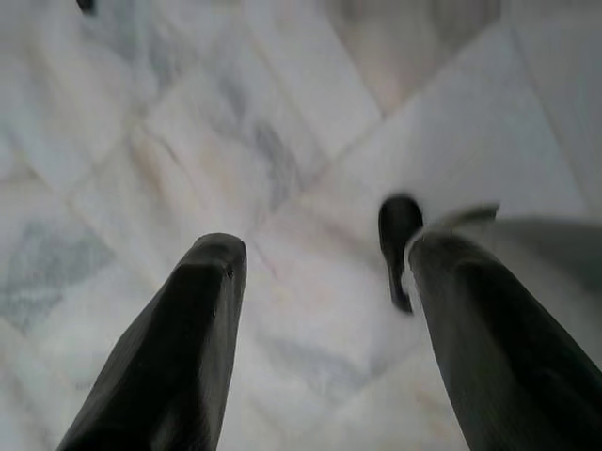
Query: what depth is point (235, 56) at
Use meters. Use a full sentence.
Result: Relative to the camera, point (235, 56) sits at a depth of 0.631 metres.
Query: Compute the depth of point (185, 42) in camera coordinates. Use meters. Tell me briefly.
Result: Looking through the camera, point (185, 42) is about 0.639 metres away.
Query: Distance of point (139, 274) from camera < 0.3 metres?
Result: nope
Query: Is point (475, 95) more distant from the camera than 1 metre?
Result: nope
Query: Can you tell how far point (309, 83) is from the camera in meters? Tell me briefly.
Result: The depth of point (309, 83) is 0.619 metres.
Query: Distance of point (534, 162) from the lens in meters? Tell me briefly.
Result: The distance from the camera to point (534, 162) is 0.588 metres.
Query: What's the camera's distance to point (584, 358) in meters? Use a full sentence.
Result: The distance between the camera and point (584, 358) comes out to 0.060 metres.
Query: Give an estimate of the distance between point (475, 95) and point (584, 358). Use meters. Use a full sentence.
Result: In the real scene, point (475, 95) and point (584, 358) are separated by 0.619 metres, point to point.
